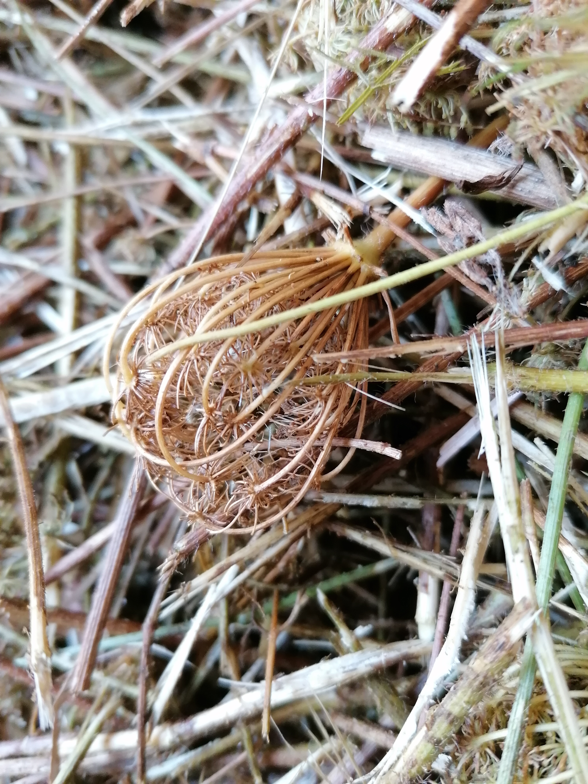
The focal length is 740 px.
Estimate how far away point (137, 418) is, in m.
0.09
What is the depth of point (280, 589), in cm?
10.4
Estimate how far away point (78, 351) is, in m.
0.12
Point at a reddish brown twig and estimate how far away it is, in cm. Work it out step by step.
Location: (108, 579)
Opposite edges: (77, 691), (140, 466)
Apparent size = sqrt((140 - 77)^2 + (691 - 466)^2) = 234 px
Actual size ≈ 3.2 cm
Distance from the camera = focal length * actual size / apparent size = 740 * 3.2 / 234 = 10.1 cm
